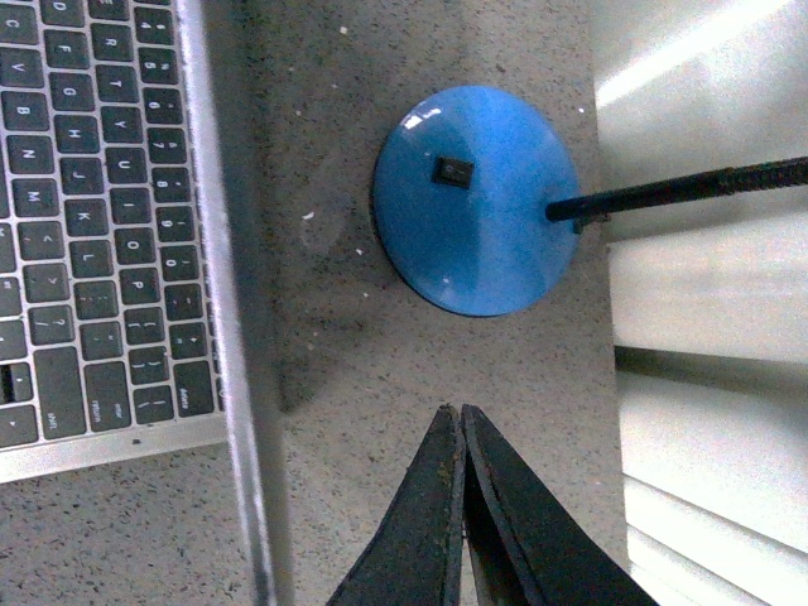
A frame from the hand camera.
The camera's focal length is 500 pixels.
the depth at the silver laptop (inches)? 9.4 inches
